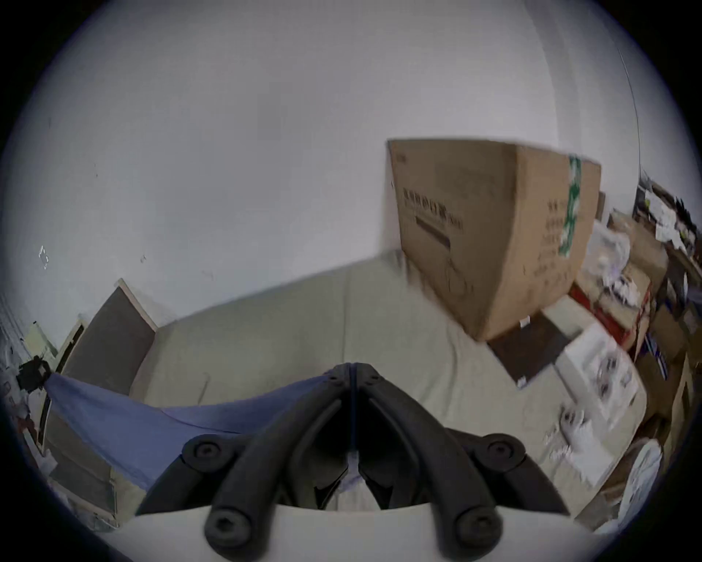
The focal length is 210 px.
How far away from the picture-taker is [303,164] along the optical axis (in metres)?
0.697

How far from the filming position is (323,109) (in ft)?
1.924

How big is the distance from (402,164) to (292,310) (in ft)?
2.250

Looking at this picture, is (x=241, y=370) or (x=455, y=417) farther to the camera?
(x=241, y=370)

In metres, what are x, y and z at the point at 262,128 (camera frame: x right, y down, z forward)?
(-0.323, -0.557, 0.578)

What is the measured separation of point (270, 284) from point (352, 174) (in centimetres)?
62.0

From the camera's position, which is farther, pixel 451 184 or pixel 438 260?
pixel 438 260

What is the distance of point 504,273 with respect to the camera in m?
0.360

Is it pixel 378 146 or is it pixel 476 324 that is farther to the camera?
pixel 378 146

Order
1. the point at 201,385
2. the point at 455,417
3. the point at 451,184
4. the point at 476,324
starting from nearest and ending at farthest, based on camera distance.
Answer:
the point at 455,417, the point at 451,184, the point at 476,324, the point at 201,385

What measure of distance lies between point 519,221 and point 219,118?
956 mm

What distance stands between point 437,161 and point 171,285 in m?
1.248

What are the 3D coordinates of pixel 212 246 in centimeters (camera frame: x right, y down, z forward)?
(-60.6, -15.4, 77.7)

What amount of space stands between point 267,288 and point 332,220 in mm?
444

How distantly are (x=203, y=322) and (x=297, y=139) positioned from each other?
2.979ft

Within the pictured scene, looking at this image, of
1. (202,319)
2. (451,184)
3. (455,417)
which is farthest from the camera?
(202,319)

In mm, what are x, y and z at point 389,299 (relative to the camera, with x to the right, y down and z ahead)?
(138, 65, 724)

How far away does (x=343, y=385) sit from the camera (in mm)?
87

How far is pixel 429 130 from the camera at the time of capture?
68.8 centimetres

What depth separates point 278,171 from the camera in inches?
27.08

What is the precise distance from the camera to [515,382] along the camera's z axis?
1.243 ft

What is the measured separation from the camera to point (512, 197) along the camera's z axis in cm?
27.0

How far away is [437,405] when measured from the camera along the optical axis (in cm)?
40.4
